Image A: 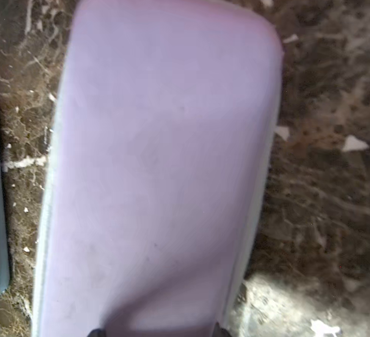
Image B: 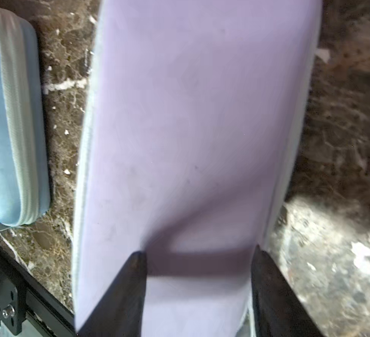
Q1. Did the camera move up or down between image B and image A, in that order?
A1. Up.

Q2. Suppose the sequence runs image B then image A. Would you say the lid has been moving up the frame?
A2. No.

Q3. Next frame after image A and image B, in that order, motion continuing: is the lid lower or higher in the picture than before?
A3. Higher.

